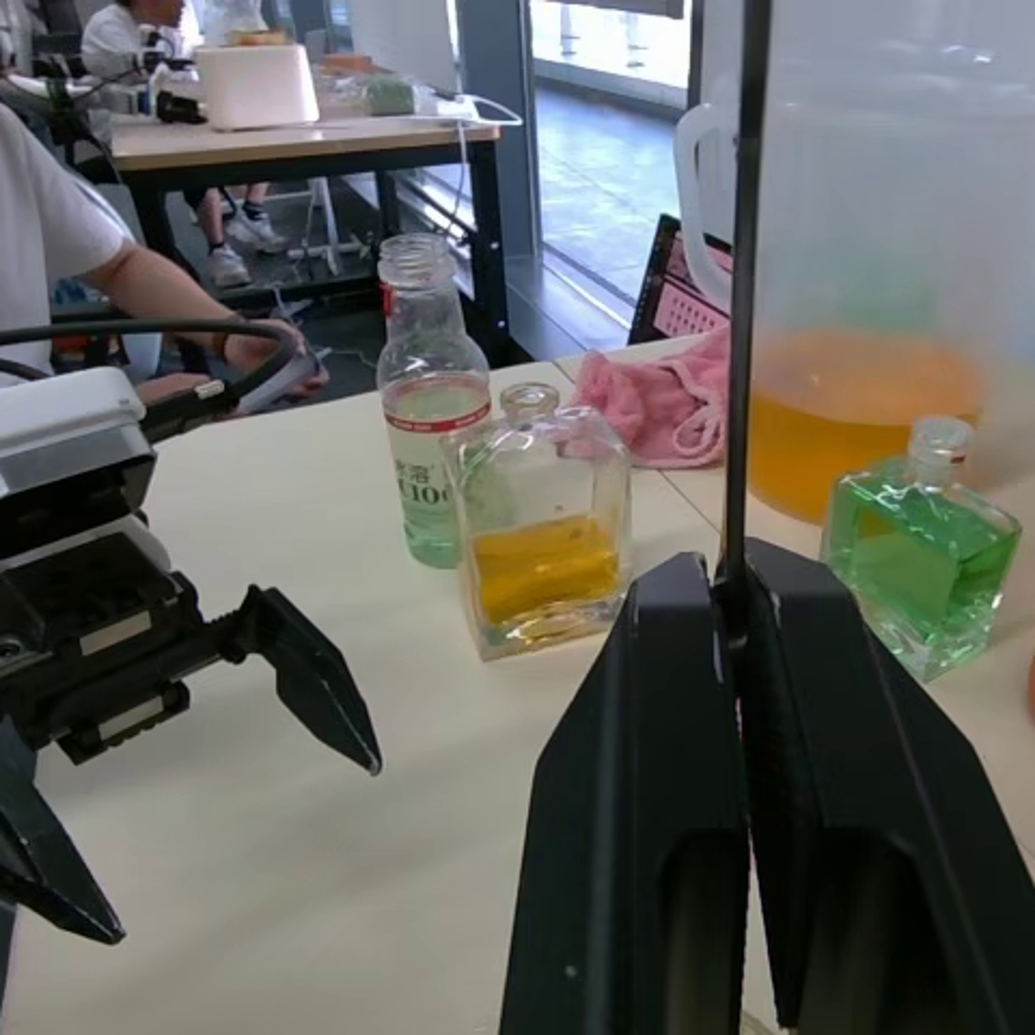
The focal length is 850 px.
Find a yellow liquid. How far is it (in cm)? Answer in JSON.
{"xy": [555, 561], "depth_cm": 45.1}
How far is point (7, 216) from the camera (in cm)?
97.0
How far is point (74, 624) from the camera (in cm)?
22.7
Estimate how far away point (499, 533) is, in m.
0.43
